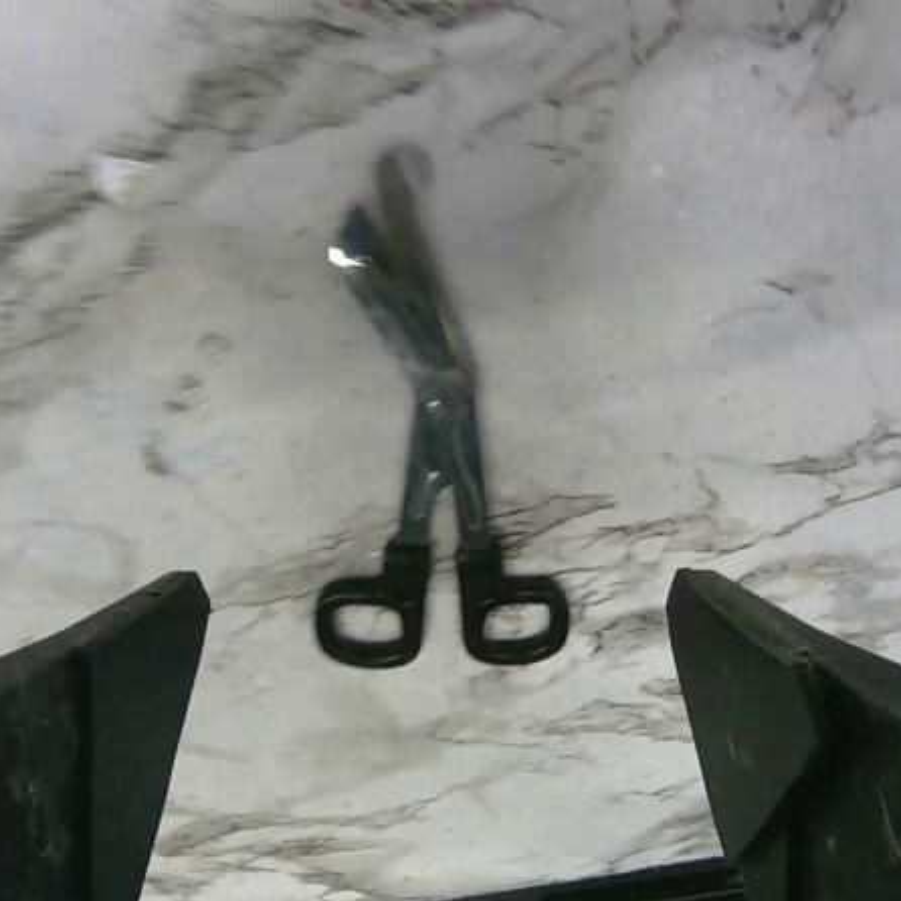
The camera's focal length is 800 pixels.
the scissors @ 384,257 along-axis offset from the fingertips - 5.5 cm
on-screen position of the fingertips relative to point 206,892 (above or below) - above
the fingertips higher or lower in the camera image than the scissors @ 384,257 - lower
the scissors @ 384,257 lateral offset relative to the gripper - 1.0 cm left
